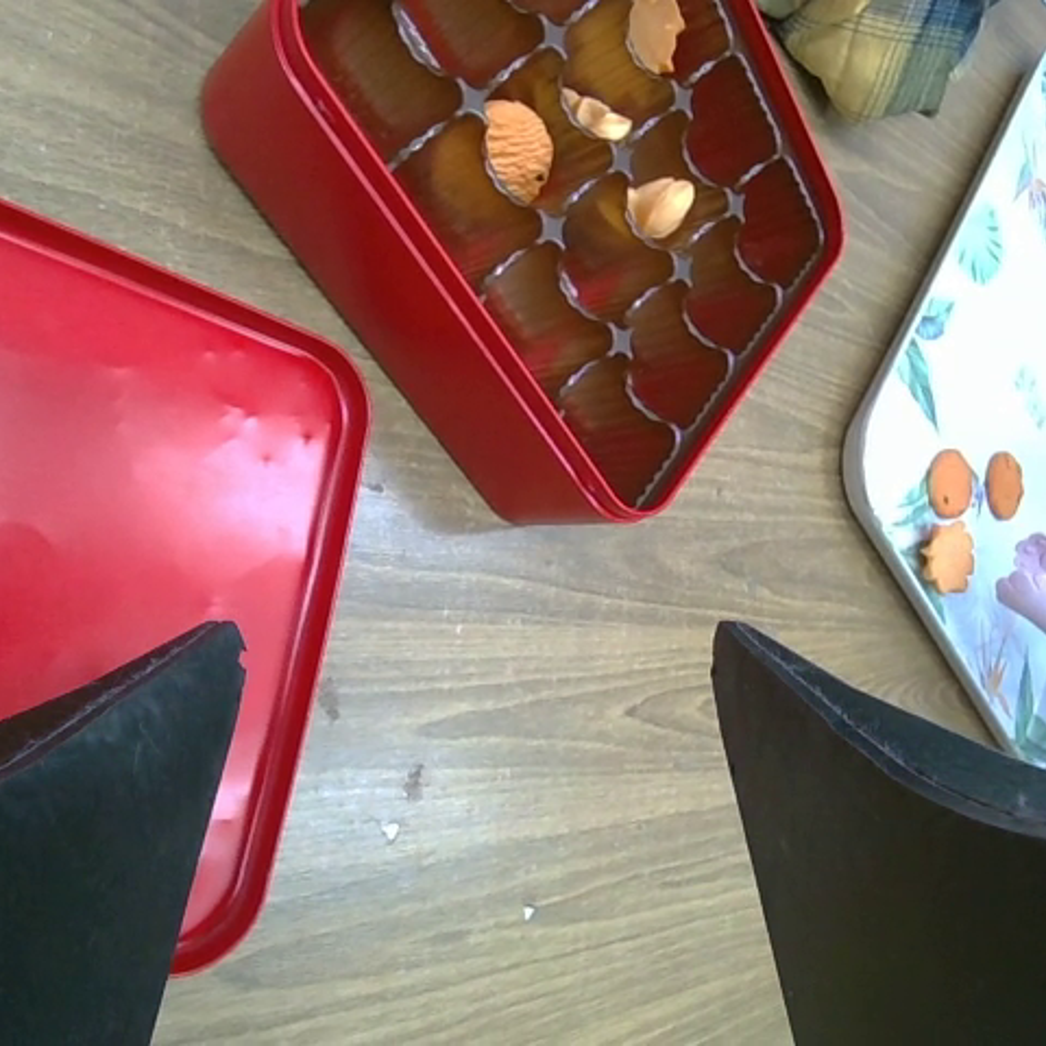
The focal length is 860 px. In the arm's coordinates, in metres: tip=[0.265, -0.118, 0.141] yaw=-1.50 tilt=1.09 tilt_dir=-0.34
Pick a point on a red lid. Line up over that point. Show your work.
Red lid: pixel (73, 456)
Going straight down, the gripper lands at: (222, 624)
Error right in the image ≈ -0.042 m
Error up in the image ≈ 0.045 m
Image right, in the arm's axes = (cos(yaw), sin(yaw)) = (cos(-1.50), sin(-1.50)) = (0.071, -0.997)
Image up, in the arm's axes = (-sin(yaw), cos(yaw)) = (0.997, 0.071)
Move = error right × image right + error up × image up = -0.042 × (0.071, -0.997) + 0.045 × (0.997, 0.071) = (0.042, 0.045) m
New position = tip + move = (0.265, -0.118) + (0.042, 0.045) = (0.307, -0.073) m
Distance to move = √(0.042² + 0.045²) = 0.062 m
Already lined up (within 0.02 m)? 0.062 ≥ 0.02, so no
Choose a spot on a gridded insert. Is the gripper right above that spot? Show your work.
Gridded insert: pixel (600, 327)
Going straight down, the gripper lands at: (222, 624)
Error right in the image ≈ 0.104 m
Error up in the image ≈ 0.095 m
Image right, in the arm's axes = (cos(yaw), sin(yaw)) = (cos(-1.50), sin(-1.50)) = (0.071, -0.997)
Image up, in the arm's axes = (-sin(yaw), cos(yaw)) = (0.997, 0.071)
Move = error right × image right + error up × image up = 0.104 × (0.071, -0.997) + 0.095 × (0.997, 0.071) = (0.102, -0.097) m
New position = tip + move = (0.265, -0.118) + (0.102, -0.097) = (0.367, -0.215) m
Distance to move = √(0.102² + (-0.097)²) = 0.141 m
Lined up (within 0.02 m)? 0.141 ≥ 0.02, so no
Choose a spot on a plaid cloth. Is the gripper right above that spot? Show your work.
Plaid cloth: pixel (885, 55)
Going straight down, the gripper lands at: (222, 624)
Error right in the image ≈ 0.295 m
Error up in the image ≈ 0.266 m
Image right, in the arm's axes = (cos(yaw), sin(yaw)) = (cos(-1.50), sin(-1.50)) = (0.071, -0.997)
Image up, in the arm's axes = (-sin(yaw), cos(yaw)) = (0.997, 0.071)
Move = error right × image right + error up × image up = 0.295 × (0.071, -0.997) + 0.266 × (0.997, 0.071) = (0.286, -0.275) m
New position = tip + move = (0.265, -0.118) + (0.286, -0.275) = (0.551, -0.393) m
Distance to move = √(0.286² + (-0.275)²) = 0.397 m
Lined up (within 0.02 m)? 0.397 ≥ 0.02, so no
